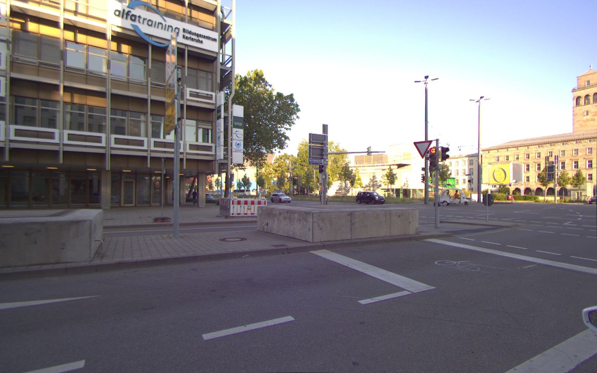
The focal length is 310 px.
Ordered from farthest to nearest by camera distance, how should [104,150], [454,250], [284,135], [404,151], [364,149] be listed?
[404,151] → [284,135] → [364,149] → [104,150] → [454,250]

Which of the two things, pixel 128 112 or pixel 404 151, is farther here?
pixel 404 151

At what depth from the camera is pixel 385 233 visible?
8.87 metres

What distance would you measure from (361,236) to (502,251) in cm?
335

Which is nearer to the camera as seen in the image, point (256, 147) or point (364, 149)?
point (364, 149)

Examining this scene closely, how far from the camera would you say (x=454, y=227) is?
1125 cm

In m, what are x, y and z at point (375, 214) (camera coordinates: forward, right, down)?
(8.73, 2.13, 0.69)

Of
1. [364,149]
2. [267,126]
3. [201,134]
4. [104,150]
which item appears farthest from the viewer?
[267,126]

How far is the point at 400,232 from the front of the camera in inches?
360

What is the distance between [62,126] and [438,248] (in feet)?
77.7

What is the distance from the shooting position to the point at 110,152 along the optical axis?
2178 cm

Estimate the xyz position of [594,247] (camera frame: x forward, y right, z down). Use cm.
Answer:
(805, 772, 148)

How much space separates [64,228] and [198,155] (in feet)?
64.7

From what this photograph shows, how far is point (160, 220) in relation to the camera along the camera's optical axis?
14436 mm

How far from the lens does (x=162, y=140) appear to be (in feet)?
77.5

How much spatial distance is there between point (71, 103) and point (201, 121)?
8737 mm

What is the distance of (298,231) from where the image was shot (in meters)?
8.09

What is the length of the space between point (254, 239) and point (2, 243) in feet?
15.6

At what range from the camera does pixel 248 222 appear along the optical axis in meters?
15.1

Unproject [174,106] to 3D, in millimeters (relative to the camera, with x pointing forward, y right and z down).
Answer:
(8140, -3357, -2102)

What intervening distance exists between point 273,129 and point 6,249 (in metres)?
31.6

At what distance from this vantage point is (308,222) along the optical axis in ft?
25.2

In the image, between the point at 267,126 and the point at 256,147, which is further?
the point at 256,147
